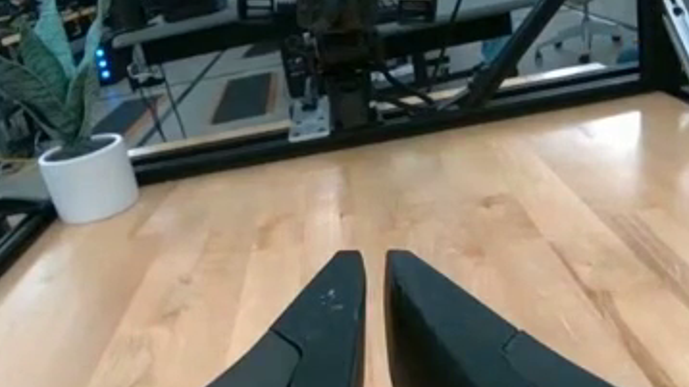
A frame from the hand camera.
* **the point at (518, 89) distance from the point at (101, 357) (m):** 0.60
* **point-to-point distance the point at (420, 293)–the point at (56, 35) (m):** 0.71
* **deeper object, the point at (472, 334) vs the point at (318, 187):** point at (318, 187)
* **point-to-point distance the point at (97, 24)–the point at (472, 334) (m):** 0.70
